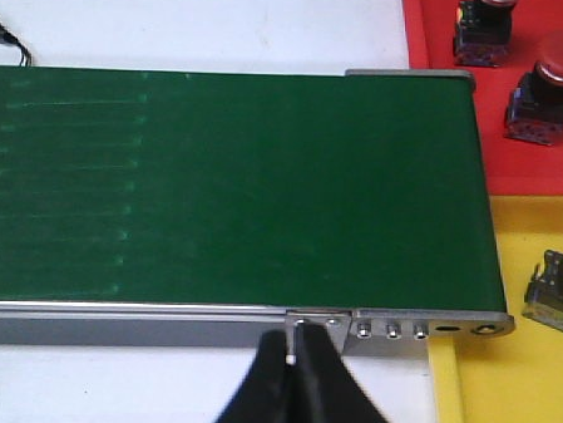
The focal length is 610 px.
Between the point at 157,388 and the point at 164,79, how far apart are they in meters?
0.179

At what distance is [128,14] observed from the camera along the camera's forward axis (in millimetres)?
489

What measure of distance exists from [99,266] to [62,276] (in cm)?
1.8

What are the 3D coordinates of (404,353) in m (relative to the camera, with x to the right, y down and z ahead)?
(0.071, 0.082, 0.355)

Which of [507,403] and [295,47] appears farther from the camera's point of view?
[295,47]

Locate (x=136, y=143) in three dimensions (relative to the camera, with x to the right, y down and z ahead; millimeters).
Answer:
(-82, -38, 349)

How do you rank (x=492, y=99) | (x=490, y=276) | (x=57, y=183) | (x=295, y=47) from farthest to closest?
1. (x=295, y=47)
2. (x=492, y=99)
3. (x=57, y=183)
4. (x=490, y=276)

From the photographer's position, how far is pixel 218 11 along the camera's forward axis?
19.32 inches

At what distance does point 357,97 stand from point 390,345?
147 millimetres

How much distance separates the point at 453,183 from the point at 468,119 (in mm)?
45

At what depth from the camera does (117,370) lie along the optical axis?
0.354m

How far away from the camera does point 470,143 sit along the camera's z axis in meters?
0.348

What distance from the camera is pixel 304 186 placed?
33.5 cm

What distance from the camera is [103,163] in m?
0.342

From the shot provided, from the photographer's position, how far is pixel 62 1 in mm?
496

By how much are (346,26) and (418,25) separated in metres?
0.066

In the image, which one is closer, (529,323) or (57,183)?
(57,183)

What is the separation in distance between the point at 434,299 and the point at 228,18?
294mm

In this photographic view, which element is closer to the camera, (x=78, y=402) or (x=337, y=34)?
(x=78, y=402)

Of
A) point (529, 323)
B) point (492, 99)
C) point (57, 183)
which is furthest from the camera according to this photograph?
point (492, 99)

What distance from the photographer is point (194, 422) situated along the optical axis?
34.1 centimetres

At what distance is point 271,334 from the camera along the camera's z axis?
0.111m

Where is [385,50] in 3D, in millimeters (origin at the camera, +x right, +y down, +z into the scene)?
(80, -123, 470)
